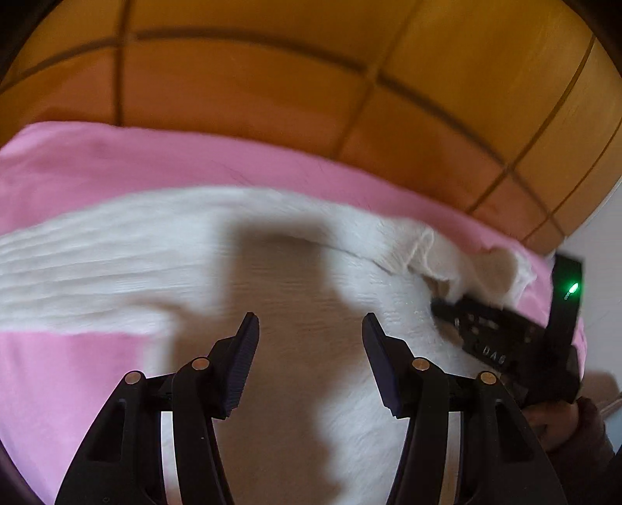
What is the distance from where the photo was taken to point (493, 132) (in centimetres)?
33.1

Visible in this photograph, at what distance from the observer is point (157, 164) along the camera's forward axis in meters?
0.231

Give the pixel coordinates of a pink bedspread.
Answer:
(62, 389)

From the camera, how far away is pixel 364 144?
1.220ft

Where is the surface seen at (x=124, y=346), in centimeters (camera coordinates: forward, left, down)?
(11.6, 12.5, 5.8)

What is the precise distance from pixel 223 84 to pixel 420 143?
1.138ft

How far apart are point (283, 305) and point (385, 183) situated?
0.308m

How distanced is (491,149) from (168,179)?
584 mm

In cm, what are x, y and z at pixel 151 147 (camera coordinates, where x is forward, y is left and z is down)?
(24.5, 21.9, -15.2)

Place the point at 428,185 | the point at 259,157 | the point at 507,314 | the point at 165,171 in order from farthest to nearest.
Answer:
the point at 428,185, the point at 259,157, the point at 165,171, the point at 507,314

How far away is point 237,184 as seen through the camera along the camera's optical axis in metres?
0.259

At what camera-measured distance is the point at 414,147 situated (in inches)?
14.81

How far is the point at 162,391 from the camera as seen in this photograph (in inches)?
2.45

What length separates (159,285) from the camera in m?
0.153

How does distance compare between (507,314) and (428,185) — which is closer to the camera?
(507,314)

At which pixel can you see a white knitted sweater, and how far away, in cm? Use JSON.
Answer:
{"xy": [163, 248], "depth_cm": 16.7}

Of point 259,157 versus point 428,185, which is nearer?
point 259,157

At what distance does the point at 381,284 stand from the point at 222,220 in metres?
0.163

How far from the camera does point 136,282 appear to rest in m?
0.144
